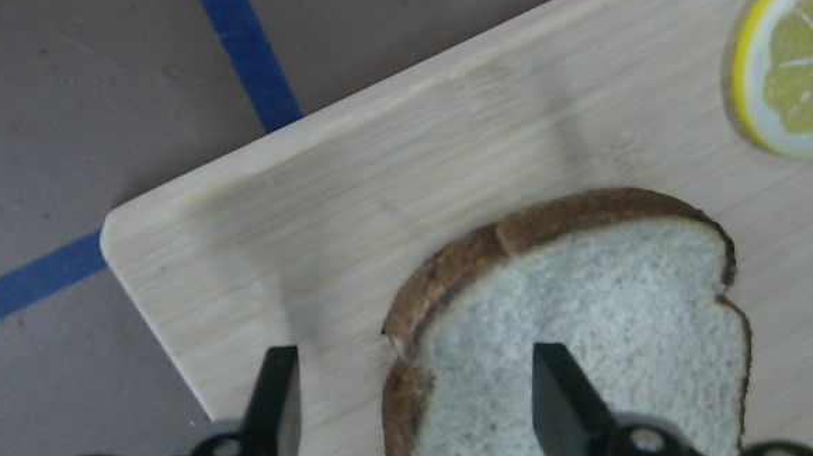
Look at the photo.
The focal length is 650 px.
The off-center distance of the bread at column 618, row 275 from the gripper centerline is 5cm to the right.
From the wrist cam's viewpoint, getting the tool on the bread means going up.
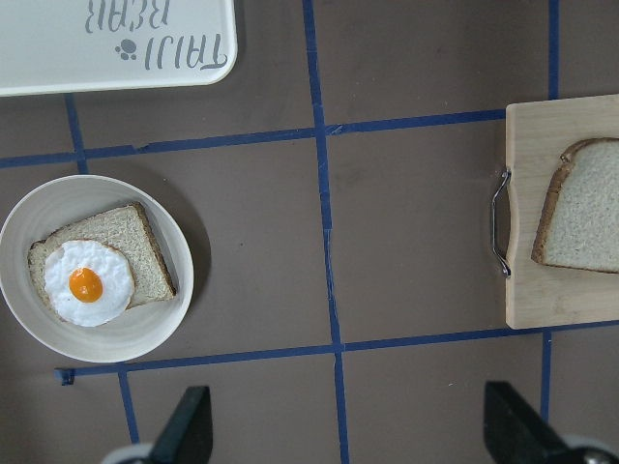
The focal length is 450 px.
The off-center distance of the bread at column 576, row 237 from the gripper centerline is 26cm to the right.
From the wrist cam's viewpoint, getting the tool on the plate at column 65, row 200 means going up.
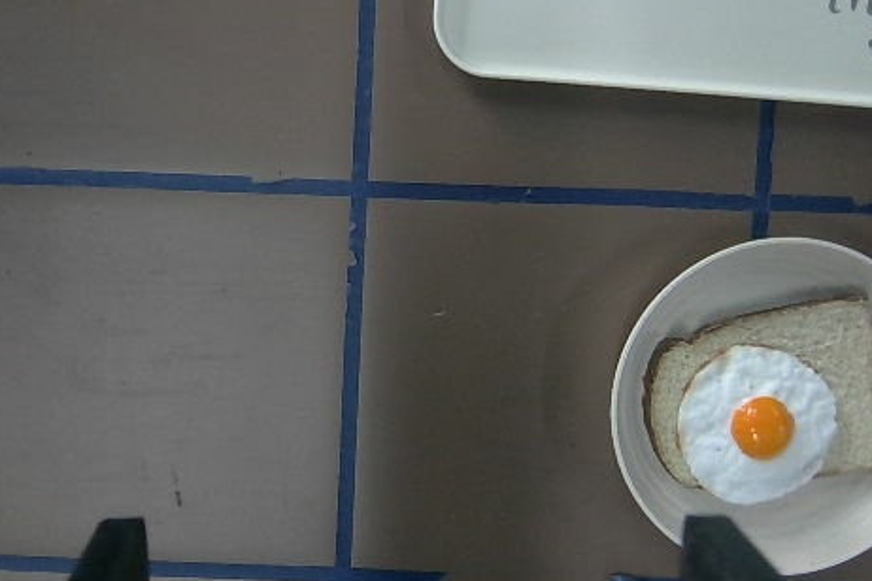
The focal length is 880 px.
The off-center distance of the fried egg from the gripper centerline is 22cm to the right.
